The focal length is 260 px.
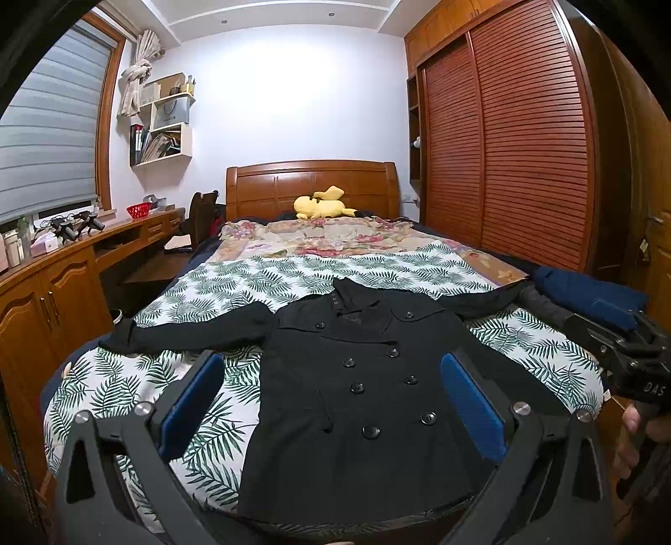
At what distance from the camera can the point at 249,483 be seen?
21.0cm

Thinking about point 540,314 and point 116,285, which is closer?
point 540,314

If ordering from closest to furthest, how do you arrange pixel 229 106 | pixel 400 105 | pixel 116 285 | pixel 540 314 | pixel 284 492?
pixel 284 492
pixel 540 314
pixel 116 285
pixel 229 106
pixel 400 105

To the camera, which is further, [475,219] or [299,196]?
[299,196]

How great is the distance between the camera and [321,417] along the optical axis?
32.5 cm

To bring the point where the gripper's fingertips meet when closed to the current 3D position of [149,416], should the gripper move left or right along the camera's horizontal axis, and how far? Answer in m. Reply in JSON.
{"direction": "left", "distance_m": 0.061}

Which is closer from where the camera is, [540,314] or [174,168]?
[540,314]

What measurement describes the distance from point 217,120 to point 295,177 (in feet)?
3.01

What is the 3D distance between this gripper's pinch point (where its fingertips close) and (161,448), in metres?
0.10

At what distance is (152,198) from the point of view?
181.3 cm

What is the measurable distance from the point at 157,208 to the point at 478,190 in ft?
7.94

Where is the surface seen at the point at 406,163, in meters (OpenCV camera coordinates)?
(0.680, -1.071, 2.164)

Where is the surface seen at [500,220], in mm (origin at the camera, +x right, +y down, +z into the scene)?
(835, -293, 1071)

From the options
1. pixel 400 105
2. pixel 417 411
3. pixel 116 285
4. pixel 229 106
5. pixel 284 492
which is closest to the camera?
pixel 284 492

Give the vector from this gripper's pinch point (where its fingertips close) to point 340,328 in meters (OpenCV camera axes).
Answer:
(0.016, 0.080, 0.457)

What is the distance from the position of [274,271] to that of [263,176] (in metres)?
1.34

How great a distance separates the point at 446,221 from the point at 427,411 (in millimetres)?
1544

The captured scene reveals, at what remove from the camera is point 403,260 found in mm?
1085

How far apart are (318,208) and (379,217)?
1.854ft

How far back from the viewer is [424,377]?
15.97 inches

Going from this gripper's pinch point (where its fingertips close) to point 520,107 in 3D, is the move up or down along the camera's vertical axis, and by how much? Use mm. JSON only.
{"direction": "up", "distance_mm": 815}

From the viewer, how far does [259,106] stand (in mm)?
1794

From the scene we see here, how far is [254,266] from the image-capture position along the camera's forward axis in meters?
1.03

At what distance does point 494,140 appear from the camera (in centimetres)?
98.0

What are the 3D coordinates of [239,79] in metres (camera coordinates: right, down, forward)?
(-0.831, -1.766, 1.661)

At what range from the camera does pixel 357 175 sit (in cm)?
205.6

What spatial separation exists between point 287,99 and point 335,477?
2.42 metres
